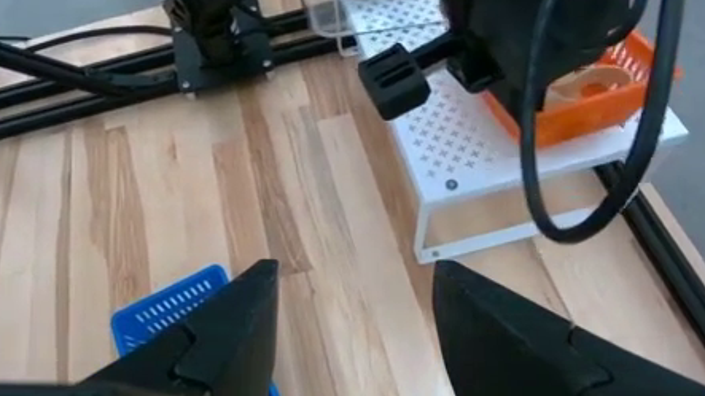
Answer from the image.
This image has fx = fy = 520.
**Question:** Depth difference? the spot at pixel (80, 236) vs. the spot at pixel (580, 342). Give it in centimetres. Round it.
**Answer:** 49

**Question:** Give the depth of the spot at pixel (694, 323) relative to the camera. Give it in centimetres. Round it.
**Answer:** 49

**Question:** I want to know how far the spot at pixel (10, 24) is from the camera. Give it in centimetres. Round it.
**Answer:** 199

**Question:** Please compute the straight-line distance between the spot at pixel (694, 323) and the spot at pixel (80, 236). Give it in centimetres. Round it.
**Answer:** 63

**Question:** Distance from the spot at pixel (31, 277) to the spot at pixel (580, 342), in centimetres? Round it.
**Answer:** 61

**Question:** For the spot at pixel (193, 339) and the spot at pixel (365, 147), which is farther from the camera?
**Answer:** spot at pixel (365, 147)

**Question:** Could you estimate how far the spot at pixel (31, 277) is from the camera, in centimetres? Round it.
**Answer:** 54

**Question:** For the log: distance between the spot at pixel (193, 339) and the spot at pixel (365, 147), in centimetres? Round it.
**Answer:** 55

